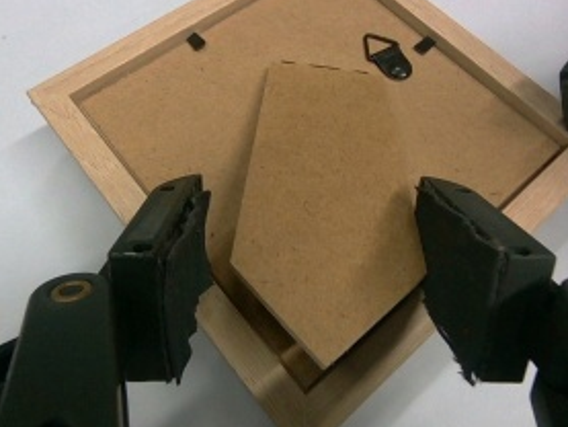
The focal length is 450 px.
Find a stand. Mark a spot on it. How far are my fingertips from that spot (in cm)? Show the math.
Where the fingertips would meet: pixel (308, 205), depth ≈ 11.2 cm
Stand: pixel (325, 214), depth ≈ 9.5 cm
Ahead = object depth - fingertip depth = 9.5 - 11.2 = -1.7 cm
Right of the fingertips ≈ 0.2 cm
Down from the fingertips ≈ 0.2 cm
Straight-line distance = √(ahead² + right² + down²) = √((-1.7)² + 0.2² + 0.2²) = 1.7 cm
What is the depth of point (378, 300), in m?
0.086
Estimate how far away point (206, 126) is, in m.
0.130
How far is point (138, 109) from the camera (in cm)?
13.1
